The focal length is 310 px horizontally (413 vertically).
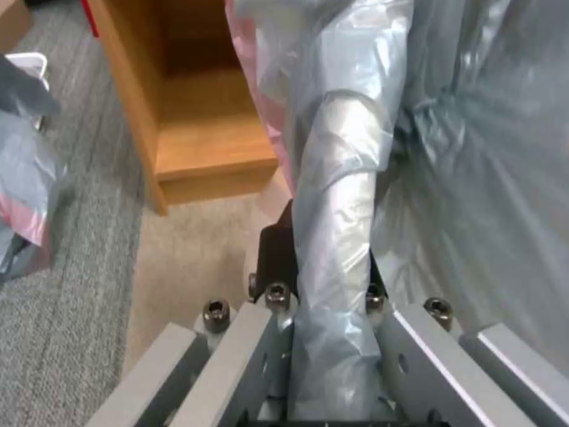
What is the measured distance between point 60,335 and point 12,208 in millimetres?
140

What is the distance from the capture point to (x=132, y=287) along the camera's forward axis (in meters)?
0.440

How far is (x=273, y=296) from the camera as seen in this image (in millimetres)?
105

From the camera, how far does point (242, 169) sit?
476mm

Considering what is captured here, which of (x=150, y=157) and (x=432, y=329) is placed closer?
(x=432, y=329)

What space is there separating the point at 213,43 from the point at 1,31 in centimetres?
52.6

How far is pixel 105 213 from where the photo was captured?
0.501 metres

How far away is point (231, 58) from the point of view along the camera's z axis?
0.607 meters

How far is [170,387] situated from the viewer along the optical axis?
0.076m

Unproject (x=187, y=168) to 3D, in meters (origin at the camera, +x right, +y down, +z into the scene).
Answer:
(-0.145, -0.051, 0.459)

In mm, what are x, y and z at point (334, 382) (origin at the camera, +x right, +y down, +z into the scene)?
(15, 37, 90)

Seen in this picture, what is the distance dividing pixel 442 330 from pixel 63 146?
0.682 metres

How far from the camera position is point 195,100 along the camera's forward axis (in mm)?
539

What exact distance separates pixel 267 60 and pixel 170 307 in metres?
0.371

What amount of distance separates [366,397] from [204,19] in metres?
0.664

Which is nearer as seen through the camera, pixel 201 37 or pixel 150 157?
pixel 150 157

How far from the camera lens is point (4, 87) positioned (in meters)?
0.480

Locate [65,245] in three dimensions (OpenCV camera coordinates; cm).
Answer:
(-34.2, 3.8, 47.0)

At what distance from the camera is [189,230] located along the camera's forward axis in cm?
48.9

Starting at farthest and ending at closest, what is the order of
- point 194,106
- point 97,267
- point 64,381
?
point 194,106 > point 97,267 > point 64,381

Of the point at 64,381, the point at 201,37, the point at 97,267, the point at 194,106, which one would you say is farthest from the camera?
the point at 201,37

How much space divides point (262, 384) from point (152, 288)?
1.314ft
